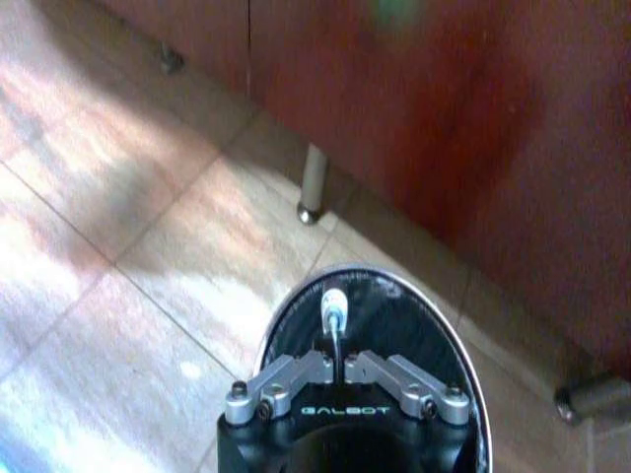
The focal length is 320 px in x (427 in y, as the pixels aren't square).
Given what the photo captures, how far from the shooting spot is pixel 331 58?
45.0 cm

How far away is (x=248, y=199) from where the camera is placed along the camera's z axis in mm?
723

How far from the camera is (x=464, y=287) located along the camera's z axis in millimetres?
723

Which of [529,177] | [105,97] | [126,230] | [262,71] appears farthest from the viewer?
[105,97]

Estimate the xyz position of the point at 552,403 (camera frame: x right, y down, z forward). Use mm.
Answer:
(473, 242, 640)

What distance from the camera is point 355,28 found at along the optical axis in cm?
41.1

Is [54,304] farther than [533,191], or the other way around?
[54,304]

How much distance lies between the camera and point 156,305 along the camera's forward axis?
58.2 centimetres

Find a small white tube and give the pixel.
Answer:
(334, 306)

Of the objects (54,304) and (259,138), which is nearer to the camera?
(54,304)

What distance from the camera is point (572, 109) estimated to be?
33.5cm

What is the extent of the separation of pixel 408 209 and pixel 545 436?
444 millimetres

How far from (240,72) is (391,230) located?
0.420m

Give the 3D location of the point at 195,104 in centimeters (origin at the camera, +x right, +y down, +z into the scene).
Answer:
(-31.0, -26.4, 81.8)

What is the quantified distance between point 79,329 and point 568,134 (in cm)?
73.3

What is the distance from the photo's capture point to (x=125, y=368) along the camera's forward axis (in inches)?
20.83

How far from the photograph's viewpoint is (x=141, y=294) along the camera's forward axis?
0.587 metres

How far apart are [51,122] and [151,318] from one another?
450mm
